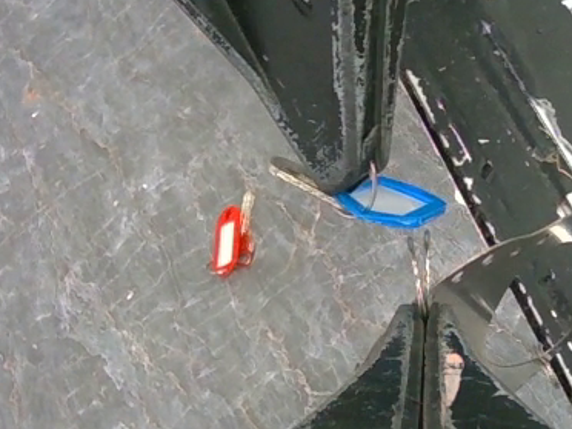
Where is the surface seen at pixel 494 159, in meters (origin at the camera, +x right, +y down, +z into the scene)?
(0.126, -0.034, 0.390)

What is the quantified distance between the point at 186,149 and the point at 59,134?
0.117 m

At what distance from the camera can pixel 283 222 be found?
438 millimetres

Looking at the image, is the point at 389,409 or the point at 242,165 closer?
the point at 389,409

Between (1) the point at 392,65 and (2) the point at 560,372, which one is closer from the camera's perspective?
(1) the point at 392,65

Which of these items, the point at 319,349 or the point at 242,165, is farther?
the point at 242,165

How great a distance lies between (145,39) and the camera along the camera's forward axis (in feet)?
1.819

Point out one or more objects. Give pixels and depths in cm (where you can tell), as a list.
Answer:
- keyring [394,203]
- red-headed key [229,240]: 44.2 cm

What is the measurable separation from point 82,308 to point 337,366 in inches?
7.48

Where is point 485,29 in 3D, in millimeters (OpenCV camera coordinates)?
(130, -122, 423)

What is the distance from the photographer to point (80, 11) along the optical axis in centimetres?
59.8

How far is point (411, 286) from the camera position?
0.384m

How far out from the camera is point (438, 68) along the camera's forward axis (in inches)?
16.93

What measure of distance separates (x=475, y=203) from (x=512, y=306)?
0.221 ft

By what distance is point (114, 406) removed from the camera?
0.442 meters

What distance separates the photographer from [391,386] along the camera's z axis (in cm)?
9.7

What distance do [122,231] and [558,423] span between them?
31.7 centimetres

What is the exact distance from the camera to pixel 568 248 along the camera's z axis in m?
0.351
